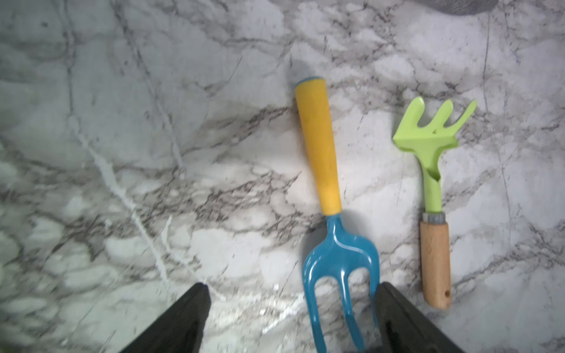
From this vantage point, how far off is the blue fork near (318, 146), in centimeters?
15.1 cm
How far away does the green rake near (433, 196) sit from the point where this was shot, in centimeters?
18.4 cm
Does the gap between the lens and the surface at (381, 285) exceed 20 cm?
No
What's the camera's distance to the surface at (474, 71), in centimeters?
20.1 cm
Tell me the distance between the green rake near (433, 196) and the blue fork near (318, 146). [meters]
0.123 m
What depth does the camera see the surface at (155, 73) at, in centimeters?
14.0 cm
